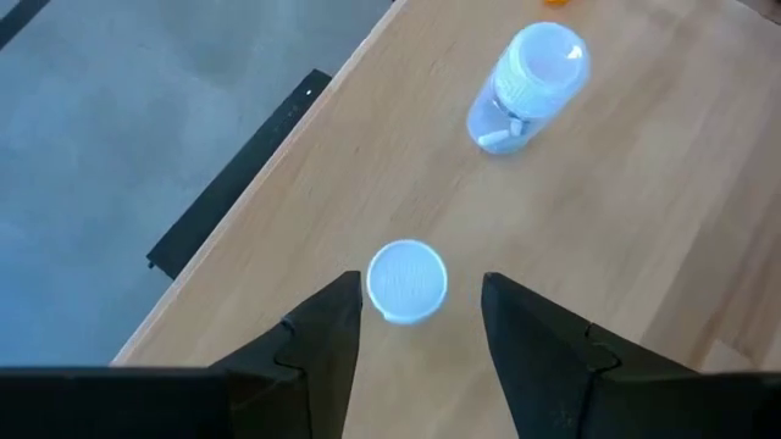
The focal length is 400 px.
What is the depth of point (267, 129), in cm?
70.4
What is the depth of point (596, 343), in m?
0.067
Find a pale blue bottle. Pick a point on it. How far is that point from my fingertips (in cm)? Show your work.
Where the fingertips would meet: at (429, 292), depth ≈ 11.0 cm
Pale blue bottle: at (541, 73), depth ≈ 14.4 cm
Ahead = object depth − fingertip depth = 14.4 − 11.0 = 3.4 cm
Right of the fingertips ≈ 4.4 cm
Down from the fingertips ≈ -7.4 cm
Total distance = √(ahead² + right² + down²) = √(3.4² + 4.4² + (-7.4)²) = 9.3 cm
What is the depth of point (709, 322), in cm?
19.0
